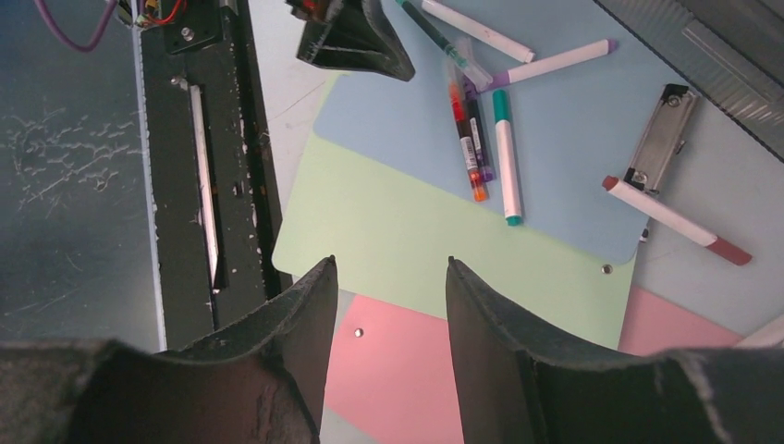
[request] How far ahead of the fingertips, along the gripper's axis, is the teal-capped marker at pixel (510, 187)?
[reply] Approximately 0.15 m.
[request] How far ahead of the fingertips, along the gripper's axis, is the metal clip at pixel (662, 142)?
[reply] Approximately 0.17 m.
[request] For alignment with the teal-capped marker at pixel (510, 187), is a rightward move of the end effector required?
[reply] Yes.
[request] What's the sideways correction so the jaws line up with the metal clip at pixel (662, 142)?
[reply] Right by 0.22 m.
